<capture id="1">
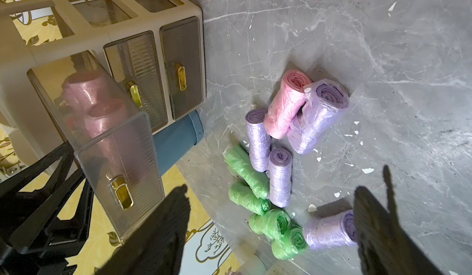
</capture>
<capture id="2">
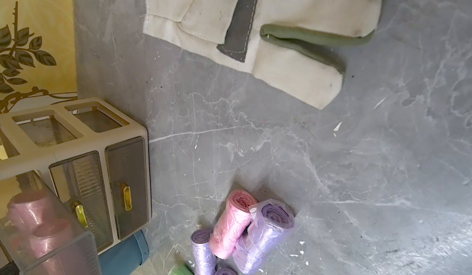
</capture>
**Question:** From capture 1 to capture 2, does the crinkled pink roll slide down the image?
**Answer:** Yes.

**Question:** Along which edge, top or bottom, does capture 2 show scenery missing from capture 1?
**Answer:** Top.

